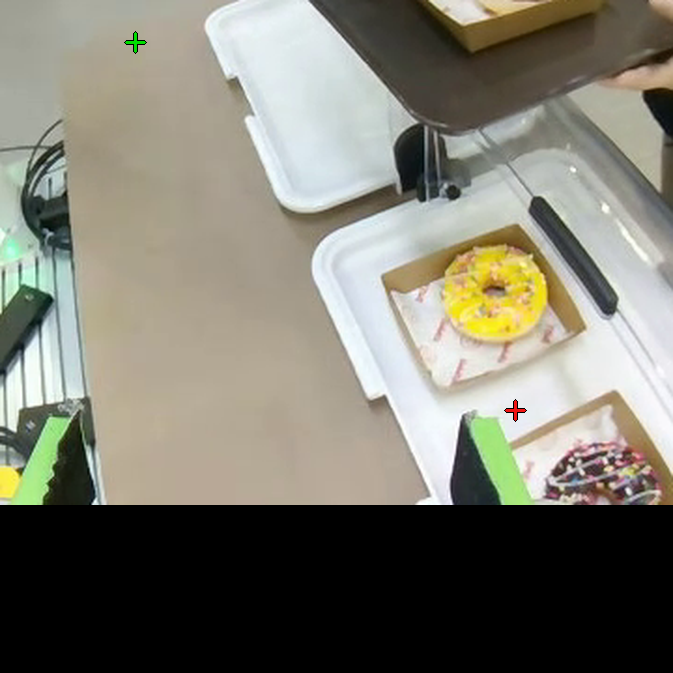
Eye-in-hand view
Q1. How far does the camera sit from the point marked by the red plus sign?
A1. about 54.2 cm

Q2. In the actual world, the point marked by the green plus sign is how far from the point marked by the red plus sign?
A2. about 81.0 cm

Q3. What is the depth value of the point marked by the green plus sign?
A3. about 101.2 cm

